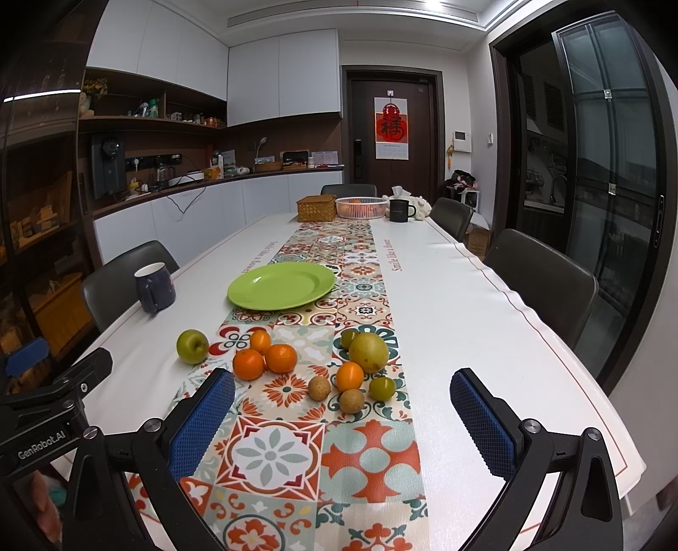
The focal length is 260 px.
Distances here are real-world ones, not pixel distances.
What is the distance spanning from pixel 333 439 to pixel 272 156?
254.2 centimetres

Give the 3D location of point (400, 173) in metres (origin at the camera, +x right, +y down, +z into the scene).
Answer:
(0.585, -1.206, 2.418)

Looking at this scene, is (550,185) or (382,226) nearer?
(382,226)

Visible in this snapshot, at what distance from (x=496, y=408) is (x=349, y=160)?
254.6cm

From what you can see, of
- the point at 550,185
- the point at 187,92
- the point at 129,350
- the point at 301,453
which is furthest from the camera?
the point at 550,185

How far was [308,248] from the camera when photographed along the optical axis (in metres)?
0.78

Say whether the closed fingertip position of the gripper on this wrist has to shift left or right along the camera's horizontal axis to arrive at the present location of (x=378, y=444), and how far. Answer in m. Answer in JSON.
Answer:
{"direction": "right", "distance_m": 0.033}

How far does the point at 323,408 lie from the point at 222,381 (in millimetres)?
194

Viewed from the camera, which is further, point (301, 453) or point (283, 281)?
point (283, 281)

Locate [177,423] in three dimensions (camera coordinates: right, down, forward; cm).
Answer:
(-5.5, 4.3, 6.6)

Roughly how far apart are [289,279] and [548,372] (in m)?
0.52

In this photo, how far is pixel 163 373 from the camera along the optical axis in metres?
0.30

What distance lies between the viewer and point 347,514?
15.7cm

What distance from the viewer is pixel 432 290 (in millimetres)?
514

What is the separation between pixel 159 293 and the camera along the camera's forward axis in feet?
1.48

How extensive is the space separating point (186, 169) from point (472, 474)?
248.6cm

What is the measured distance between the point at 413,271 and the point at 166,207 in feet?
4.31

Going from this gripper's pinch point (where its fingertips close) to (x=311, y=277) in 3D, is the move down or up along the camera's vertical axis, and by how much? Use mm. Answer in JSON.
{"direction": "up", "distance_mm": 68}

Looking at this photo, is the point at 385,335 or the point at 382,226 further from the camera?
the point at 382,226

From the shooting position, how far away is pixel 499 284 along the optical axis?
0.53 metres

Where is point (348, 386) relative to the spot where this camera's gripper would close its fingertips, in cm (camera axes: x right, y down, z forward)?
(0.5, 6.6, 14.4)

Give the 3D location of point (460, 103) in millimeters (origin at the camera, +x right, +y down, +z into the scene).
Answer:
(1147, -1838, 1861)

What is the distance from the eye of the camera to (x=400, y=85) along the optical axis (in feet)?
6.52

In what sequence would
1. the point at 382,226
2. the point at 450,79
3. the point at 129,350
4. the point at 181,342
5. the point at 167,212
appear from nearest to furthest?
the point at 181,342 → the point at 129,350 → the point at 382,226 → the point at 167,212 → the point at 450,79

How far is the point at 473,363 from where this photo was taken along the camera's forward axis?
1.040 feet

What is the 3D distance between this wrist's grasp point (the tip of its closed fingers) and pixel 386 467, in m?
0.15

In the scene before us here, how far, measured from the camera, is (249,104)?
173.4 cm
